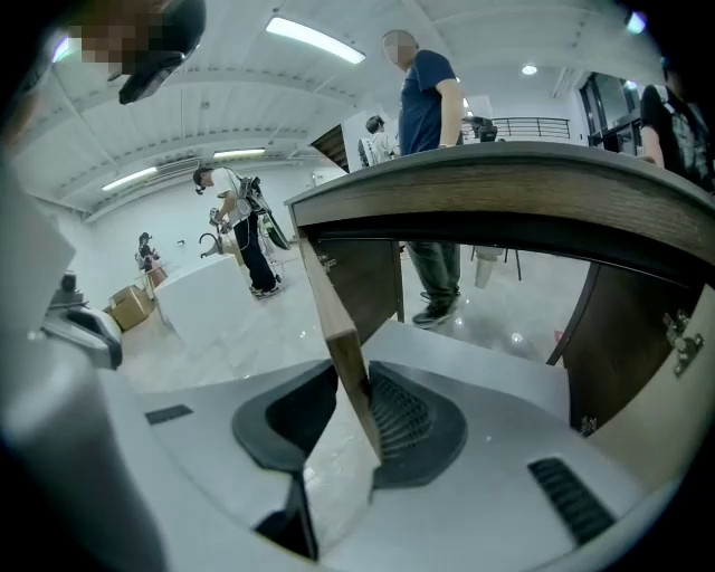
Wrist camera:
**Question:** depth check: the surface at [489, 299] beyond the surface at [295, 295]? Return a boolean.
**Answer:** false

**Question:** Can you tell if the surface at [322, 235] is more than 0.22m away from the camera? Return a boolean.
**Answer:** true

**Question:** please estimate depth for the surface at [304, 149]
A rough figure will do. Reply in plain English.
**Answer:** As far as I can tell, the surface at [304, 149] is 3.5m from the camera.

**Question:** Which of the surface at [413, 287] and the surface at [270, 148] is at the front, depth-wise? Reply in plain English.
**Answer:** Of the surface at [413, 287] and the surface at [270, 148], nearest the camera position is the surface at [413, 287].

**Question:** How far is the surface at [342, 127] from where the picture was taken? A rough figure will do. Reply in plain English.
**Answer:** The camera's distance to the surface at [342, 127] comes out to 2.7m.

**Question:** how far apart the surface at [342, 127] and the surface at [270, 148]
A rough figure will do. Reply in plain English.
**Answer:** Measured in 3D, the distance from the surface at [342, 127] to the surface at [270, 148] is 1.7m.

